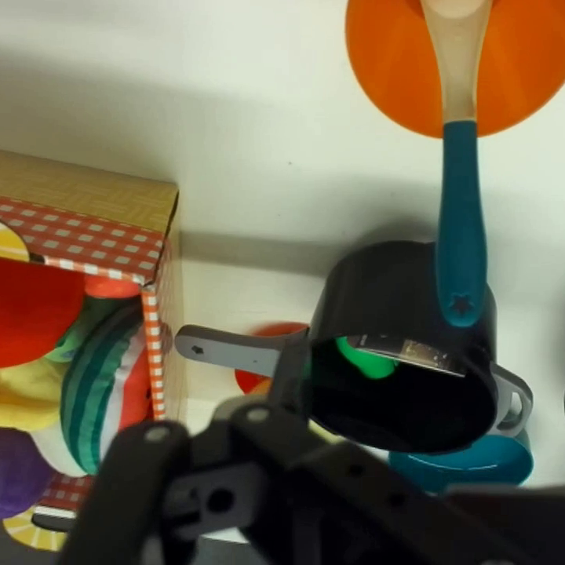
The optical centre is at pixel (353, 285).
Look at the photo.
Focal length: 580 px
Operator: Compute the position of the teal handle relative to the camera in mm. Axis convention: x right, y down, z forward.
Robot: 38, -22, 201
